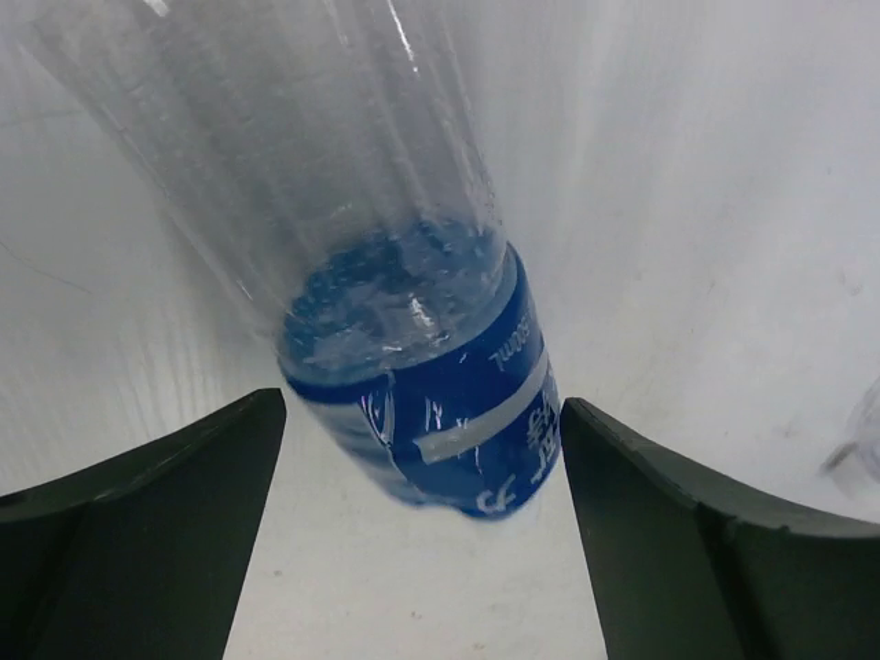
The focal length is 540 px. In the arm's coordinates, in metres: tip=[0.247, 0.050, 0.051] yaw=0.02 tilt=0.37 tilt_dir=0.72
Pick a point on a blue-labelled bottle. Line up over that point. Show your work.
Blue-labelled bottle: pixel (426, 371)
Where the gripper would land: (419, 398)
Offset right in the picture ≈ -0.002 m
Offset up in the picture ≈ 0.025 m
Picture right, in the arm's axes = (cos(yaw), sin(yaw)) = (cos(0.02), sin(0.02)) = (1.000, 0.020)
Picture up, in the arm's axes = (-sin(yaw), cos(yaw)) = (-0.020, 1.000)
Move = offset right * picture right + offset up * picture up = -0.002 * (1.000, 0.020) + 0.025 * (-0.020, 1.000) = (-0.003, 0.025) m
Target = tip + move = (0.247, 0.050) + (-0.003, 0.025) = (0.244, 0.075) m
Length of the move = sqrt((-0.003)^2 + 0.025^2) = 0.025 m
Already lined up (within 0.02 m)? 0.025 >= 0.02, so no
